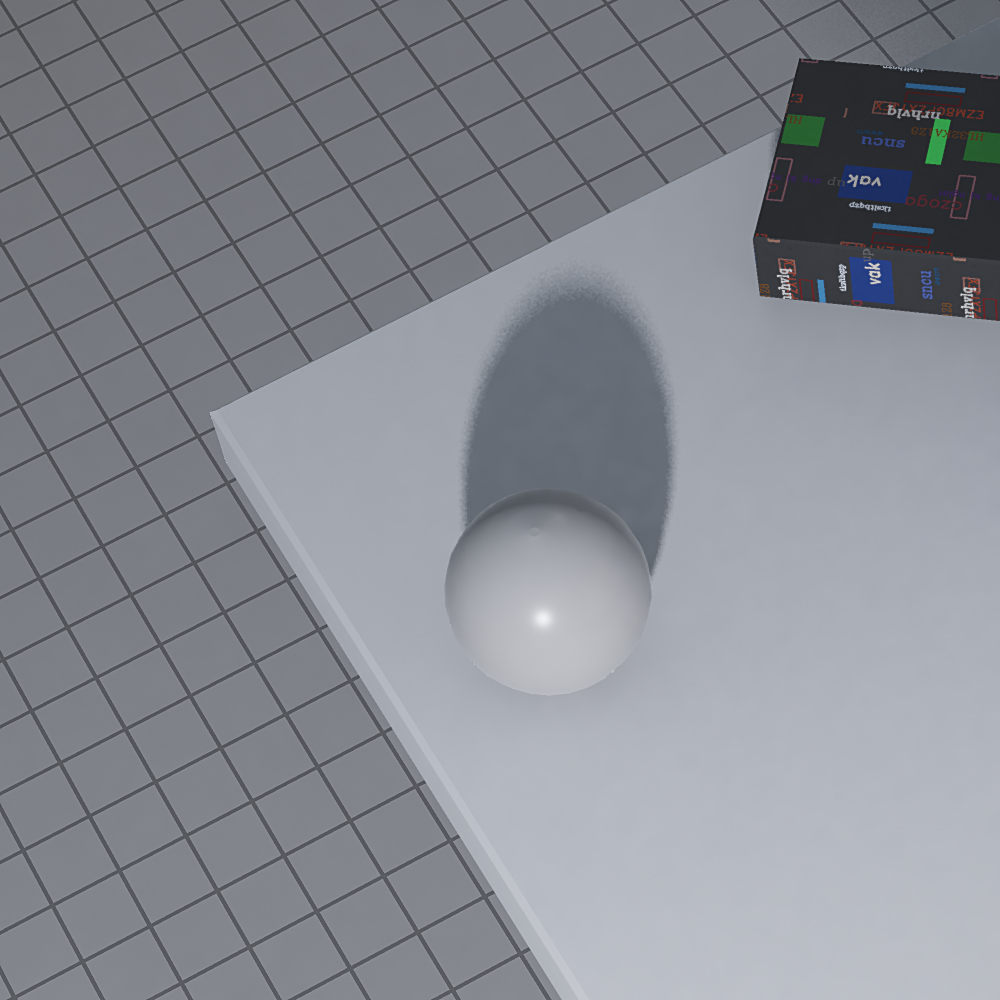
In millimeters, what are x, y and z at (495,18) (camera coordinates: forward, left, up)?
(2245, 3, 287)

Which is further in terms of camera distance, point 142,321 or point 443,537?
point 142,321

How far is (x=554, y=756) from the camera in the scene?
1034 mm

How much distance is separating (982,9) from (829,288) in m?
1.129

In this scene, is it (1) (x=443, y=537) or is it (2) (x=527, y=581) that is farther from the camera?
(1) (x=443, y=537)

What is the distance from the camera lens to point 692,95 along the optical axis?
7.180 feet

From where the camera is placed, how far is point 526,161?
85.68 inches

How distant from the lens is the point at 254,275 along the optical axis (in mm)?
2154

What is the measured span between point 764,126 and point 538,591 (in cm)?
119.6

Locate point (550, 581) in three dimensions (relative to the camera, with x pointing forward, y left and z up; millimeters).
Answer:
(1003, -13, -22)

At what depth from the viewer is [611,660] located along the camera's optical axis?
1.019 meters

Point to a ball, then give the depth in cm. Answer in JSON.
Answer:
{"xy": [547, 591], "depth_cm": 100.3}

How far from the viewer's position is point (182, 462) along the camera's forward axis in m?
2.083

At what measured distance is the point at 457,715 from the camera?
3.433 ft

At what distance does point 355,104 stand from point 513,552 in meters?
1.241

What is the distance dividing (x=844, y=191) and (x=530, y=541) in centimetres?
16.6

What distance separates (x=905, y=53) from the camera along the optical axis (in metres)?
2.185
